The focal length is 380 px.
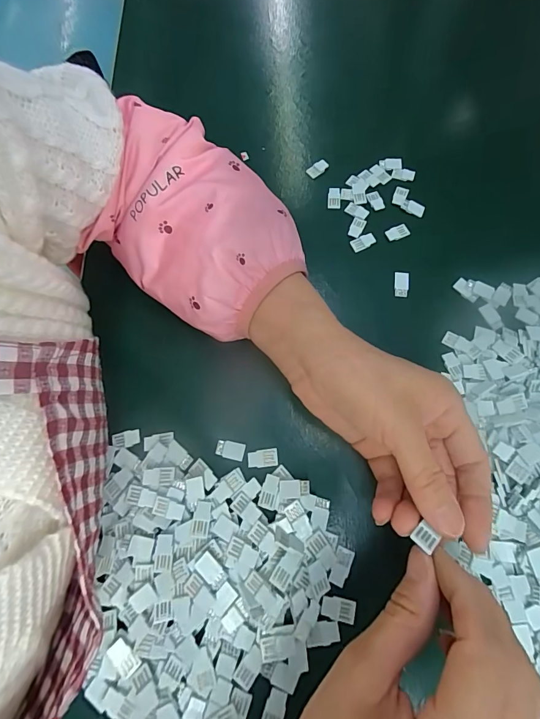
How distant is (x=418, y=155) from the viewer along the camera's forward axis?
87.0 centimetres

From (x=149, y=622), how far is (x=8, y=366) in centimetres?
17.7

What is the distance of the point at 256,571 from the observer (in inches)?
10.47

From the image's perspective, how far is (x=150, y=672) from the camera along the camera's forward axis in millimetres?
268

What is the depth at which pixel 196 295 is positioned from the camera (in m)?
0.246

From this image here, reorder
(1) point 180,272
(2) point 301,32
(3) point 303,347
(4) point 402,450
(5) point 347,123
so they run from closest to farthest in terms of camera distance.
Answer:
(4) point 402,450 < (3) point 303,347 < (1) point 180,272 < (2) point 301,32 < (5) point 347,123

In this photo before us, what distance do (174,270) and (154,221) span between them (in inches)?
1.45

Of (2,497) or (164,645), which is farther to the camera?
(164,645)

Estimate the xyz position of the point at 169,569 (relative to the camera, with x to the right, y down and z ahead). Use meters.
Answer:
(-0.060, 0.124, 0.273)

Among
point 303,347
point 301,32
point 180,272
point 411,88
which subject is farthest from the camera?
point 411,88

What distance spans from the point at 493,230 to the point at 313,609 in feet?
3.885

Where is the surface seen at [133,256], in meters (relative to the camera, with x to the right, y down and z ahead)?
(-0.099, -0.080, 0.279)

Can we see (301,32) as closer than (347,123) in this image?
Yes

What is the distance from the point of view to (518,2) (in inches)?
18.48

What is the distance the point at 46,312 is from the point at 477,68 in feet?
2.748

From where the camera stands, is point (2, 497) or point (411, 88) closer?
point (2, 497)

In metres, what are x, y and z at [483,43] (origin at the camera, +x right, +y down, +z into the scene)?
(0.377, -0.559, 0.555)

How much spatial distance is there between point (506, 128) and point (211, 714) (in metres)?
1.078

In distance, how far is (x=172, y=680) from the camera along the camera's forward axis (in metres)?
0.265

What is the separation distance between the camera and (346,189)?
0.331m

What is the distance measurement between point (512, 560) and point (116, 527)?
9.99 inches

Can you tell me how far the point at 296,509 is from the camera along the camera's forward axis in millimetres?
273

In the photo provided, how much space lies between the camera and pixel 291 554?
26.4 centimetres
